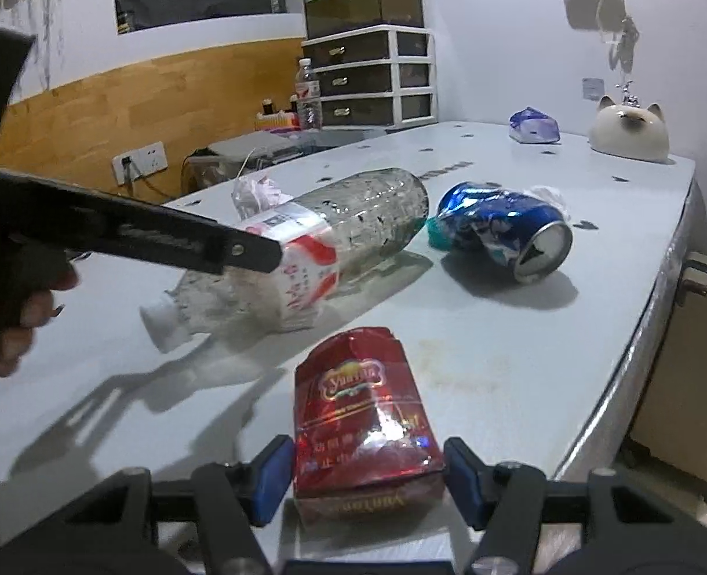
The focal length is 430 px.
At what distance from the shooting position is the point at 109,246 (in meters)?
0.132

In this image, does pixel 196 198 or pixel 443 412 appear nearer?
pixel 443 412

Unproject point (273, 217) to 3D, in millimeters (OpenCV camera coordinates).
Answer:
(-49, -44, 260)

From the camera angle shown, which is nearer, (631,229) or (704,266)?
(631,229)

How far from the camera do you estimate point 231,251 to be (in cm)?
17.5

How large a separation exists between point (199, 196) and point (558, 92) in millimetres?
878

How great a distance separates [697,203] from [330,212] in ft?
3.147

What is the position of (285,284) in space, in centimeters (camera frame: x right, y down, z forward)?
(-3.8, -0.2, 24.3)

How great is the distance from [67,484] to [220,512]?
174mm

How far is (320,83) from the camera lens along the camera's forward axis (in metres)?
1.174

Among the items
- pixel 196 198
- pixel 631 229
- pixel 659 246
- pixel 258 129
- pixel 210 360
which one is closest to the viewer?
pixel 210 360

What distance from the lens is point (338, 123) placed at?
3.932 ft

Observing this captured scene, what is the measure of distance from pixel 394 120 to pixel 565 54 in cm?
48.7

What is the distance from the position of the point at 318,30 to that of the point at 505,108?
594mm

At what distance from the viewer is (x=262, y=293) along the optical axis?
0.242 metres

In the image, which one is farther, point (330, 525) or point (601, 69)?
point (601, 69)

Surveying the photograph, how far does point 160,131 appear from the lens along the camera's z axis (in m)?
1.182

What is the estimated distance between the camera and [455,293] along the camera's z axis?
0.981 ft

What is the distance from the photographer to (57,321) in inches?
13.75

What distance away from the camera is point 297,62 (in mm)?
1449

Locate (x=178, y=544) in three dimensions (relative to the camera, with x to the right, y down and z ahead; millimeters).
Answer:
(-72, 101, 141)

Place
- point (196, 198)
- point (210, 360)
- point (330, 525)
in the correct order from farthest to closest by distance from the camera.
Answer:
point (196, 198), point (210, 360), point (330, 525)
